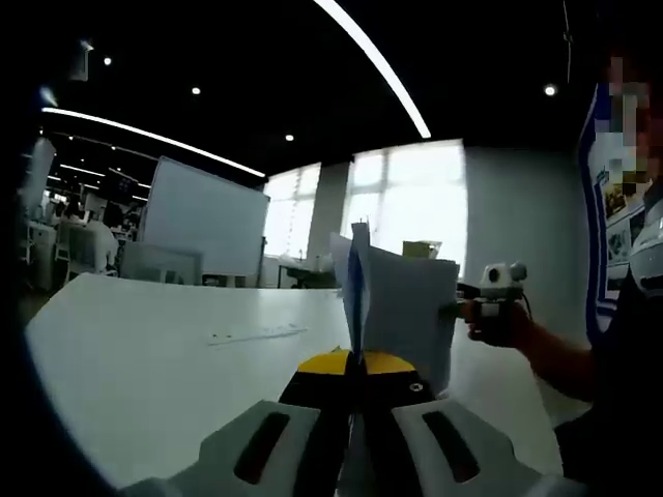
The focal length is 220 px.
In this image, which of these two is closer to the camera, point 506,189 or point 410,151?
point 506,189

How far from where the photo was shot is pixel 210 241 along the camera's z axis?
43.80 inches

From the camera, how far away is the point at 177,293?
58.2cm

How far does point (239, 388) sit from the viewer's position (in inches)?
8.93

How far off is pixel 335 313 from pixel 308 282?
7.228 ft

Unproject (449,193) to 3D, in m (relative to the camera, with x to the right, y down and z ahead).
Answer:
(1.211, -0.692, 2.459)

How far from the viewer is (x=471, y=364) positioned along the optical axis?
1.262 feet

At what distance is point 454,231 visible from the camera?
7.761 ft

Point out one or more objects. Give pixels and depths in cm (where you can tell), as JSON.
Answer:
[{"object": "white bench", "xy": [155, 352]}, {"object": "whiteboard", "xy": [207, 223], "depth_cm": 107.9}]

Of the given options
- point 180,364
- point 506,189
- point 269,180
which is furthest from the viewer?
point 269,180

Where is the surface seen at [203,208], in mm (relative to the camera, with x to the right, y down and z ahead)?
(-860, -234, 1043)

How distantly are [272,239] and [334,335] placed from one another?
386.4 cm

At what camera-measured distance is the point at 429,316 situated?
0.286 meters

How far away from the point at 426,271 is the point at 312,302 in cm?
75.0

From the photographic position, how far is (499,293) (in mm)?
326

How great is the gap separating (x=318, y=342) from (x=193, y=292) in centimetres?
55.7

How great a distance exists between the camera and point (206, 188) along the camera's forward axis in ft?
3.419

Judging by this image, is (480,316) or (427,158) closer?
(480,316)
